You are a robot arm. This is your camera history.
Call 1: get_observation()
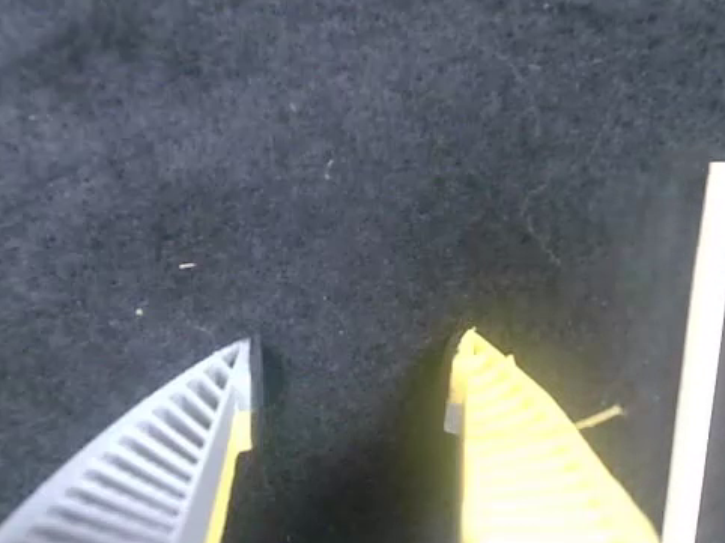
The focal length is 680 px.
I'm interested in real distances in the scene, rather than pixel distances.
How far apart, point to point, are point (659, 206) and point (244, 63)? approx. 105 millimetres
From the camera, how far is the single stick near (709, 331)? approx. 168 millimetres
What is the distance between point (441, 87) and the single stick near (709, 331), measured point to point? approx. 88 millimetres
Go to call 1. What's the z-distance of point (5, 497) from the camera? approx. 150 millimetres
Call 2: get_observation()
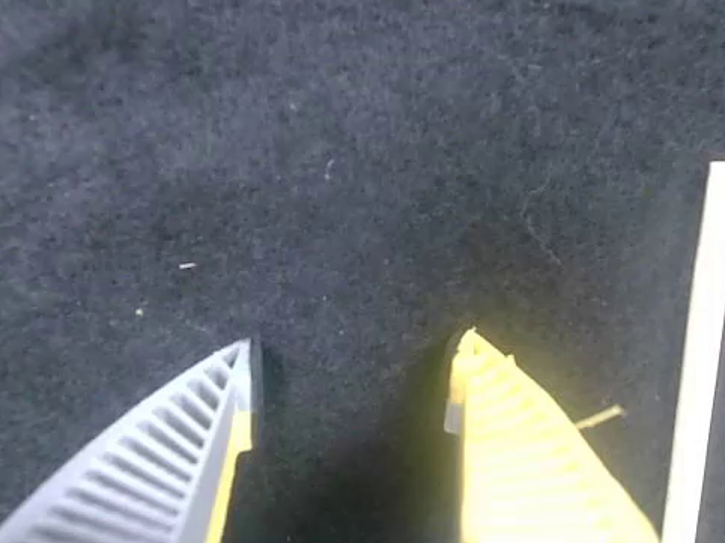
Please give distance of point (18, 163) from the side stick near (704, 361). approx. 167 millimetres
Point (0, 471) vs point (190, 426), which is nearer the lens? point (190, 426)
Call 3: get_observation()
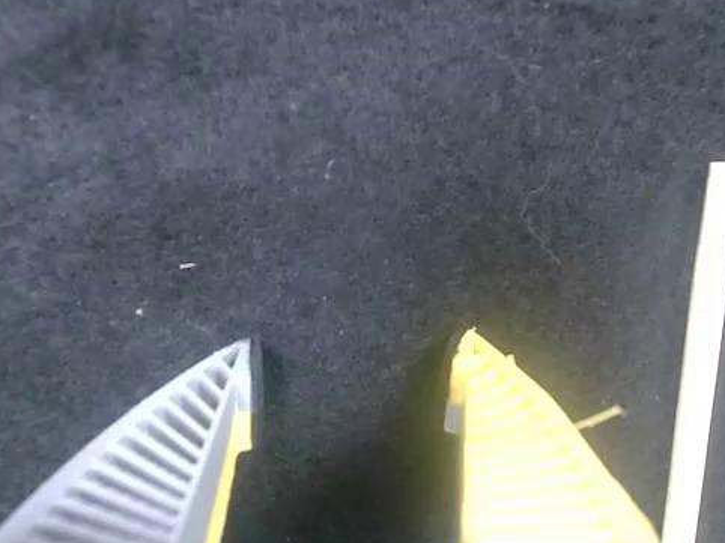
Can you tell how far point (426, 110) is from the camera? approx. 155 millimetres
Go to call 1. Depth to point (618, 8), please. approx. 165 millimetres
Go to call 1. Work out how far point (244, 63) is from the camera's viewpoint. approx. 153 millimetres
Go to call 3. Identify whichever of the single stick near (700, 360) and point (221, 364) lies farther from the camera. the single stick near (700, 360)
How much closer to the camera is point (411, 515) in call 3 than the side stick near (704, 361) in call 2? 24 millimetres
